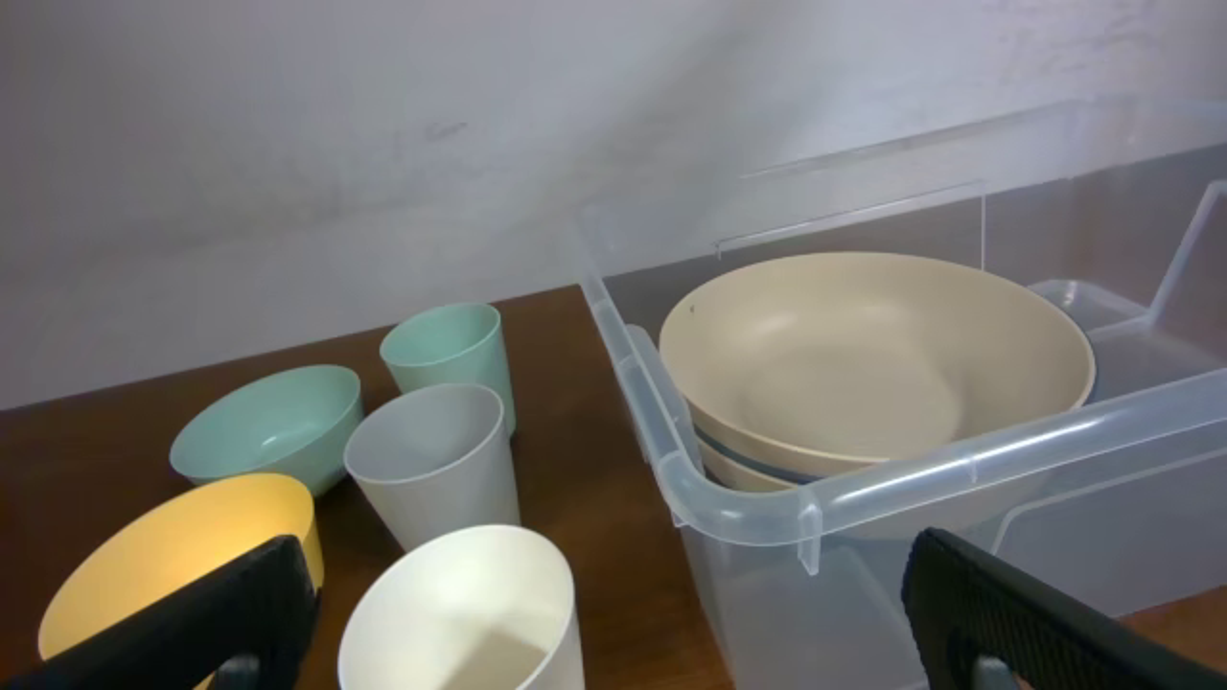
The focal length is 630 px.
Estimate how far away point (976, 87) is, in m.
0.61
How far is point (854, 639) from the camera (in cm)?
20.3
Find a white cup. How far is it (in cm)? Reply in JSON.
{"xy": [428, 449], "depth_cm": 33.2}
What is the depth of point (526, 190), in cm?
58.7
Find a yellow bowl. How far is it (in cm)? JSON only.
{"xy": [232, 514], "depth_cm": 34.0}
